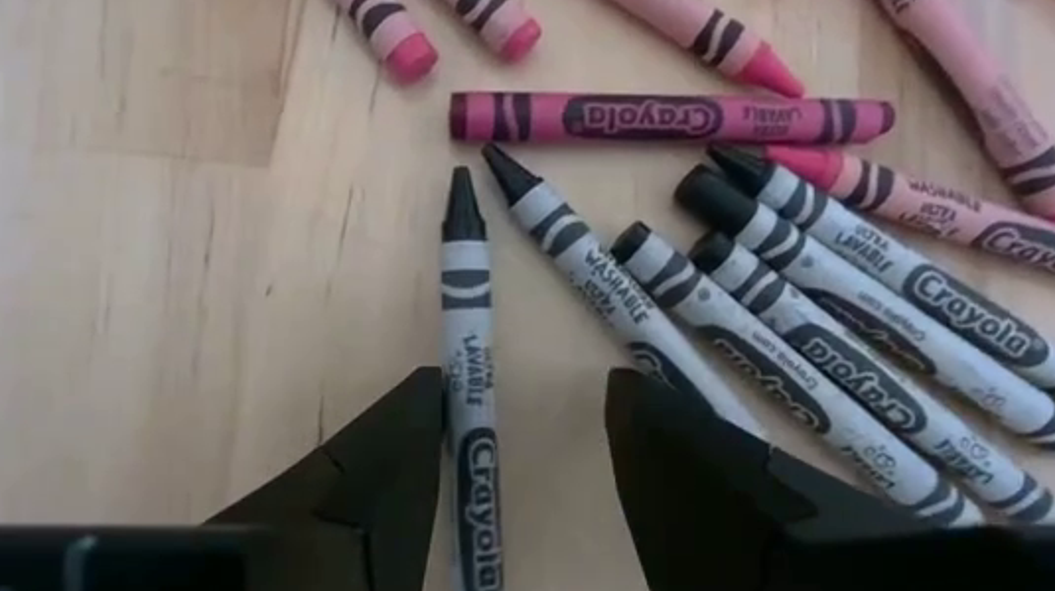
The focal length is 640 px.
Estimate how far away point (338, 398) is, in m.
0.107
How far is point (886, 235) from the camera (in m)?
0.112
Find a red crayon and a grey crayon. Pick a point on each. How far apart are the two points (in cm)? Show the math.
Red crayon: at (493, 117), depth ≈ 10.9 cm
Grey crayon: at (896, 471), depth ≈ 10.6 cm
Difference across the image ≈ 9.0 cm
Depth difference = 10.9 - 10.6 = 0.3 cm
Total distance = sqrt(difference across the image^2 + depth difference^2) = sqrt(9.0^2 + 0.3^2) = 9.0 cm
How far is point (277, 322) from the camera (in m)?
0.107
